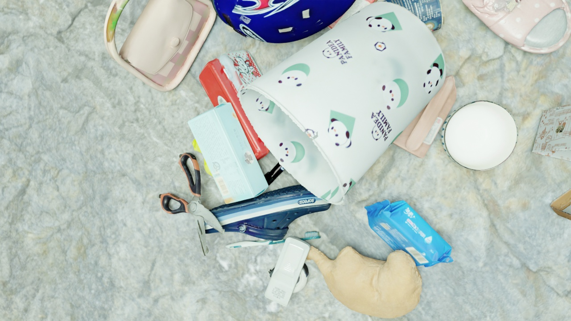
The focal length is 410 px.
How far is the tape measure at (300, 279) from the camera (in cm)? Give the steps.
Opposite edges: (269, 274), (308, 274)
Physical span across the view: about 7.7 cm
Span in pixels = 308 - 269 = 39 px
Distance = focal length * physical span / span in pixels = 410 * 7.7 / 39 = 80.9 cm
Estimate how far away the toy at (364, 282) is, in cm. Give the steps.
Opposite edges: (307, 259), (417, 267)
Physical span across the view: about 20.1 cm
Span in pixels = sqrt((417 - 307)^2 + (267 - 259)^2) = 110 px
Distance = focal length * physical span / span in pixels = 410 * 20.1 / 110 = 74.9 cm
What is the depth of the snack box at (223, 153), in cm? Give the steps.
Opposite edges: (208, 110), (249, 199)
Physical span across the view: about 17.7 cm
Span in pixels = sqrt((249 - 208)^2 + (199 - 110)^2) = 98 px
Distance = focal length * physical span / span in pixels = 410 * 17.7 / 98 = 74.1 cm
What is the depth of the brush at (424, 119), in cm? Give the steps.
Opposite edges: (454, 77), (397, 146)
Physical span across the view: about 15.4 cm
Span in pixels = sqrt((454 - 397)^2 + (146 - 77)^2) = 89 px
Distance = focal length * physical span / span in pixels = 410 * 15.4 / 89 = 70.9 cm
